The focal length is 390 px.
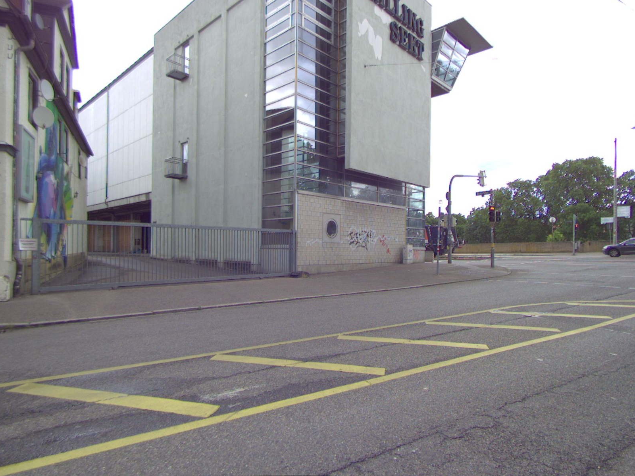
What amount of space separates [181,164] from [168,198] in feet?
7.73

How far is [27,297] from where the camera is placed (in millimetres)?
9204

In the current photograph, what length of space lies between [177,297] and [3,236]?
4.42 m

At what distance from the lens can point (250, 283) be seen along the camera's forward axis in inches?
522

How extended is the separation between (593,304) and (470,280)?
560 centimetres

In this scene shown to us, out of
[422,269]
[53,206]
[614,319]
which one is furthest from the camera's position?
[422,269]

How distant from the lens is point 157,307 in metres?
8.88

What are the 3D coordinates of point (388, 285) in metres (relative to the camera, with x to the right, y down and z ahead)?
(2.46, 1.57, 13.73)

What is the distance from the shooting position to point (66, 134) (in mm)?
17562

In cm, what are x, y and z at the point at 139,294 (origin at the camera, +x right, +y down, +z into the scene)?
(-479, 147, 1024)

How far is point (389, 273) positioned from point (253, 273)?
579cm

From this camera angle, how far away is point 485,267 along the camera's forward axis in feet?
64.3

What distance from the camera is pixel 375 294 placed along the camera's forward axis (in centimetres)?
1090

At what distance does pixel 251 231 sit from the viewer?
19.2 metres

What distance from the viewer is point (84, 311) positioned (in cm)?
819

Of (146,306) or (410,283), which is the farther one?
(410,283)

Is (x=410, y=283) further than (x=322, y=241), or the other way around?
(x=322, y=241)

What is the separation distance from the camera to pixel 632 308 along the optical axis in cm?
867

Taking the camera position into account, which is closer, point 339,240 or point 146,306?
point 146,306

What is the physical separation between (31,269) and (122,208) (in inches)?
1300

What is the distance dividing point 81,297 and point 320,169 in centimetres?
1316

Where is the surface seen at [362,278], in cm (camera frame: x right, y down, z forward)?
(176, 151, 1539)

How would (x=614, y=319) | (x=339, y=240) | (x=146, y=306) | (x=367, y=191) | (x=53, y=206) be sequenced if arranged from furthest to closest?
1. (x=367, y=191)
2. (x=339, y=240)
3. (x=53, y=206)
4. (x=146, y=306)
5. (x=614, y=319)
